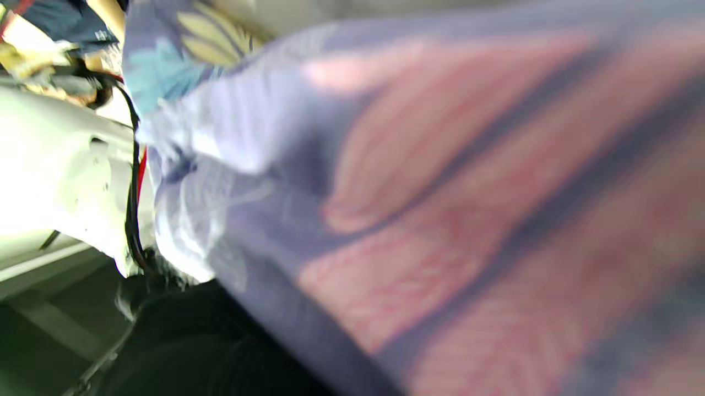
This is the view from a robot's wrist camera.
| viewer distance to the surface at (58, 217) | 269 millimetres |
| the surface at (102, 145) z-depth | 277 millimetres |
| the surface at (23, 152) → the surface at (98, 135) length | 60 millimetres |
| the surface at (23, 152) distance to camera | 263 millimetres |
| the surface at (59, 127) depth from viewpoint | 274 millimetres |
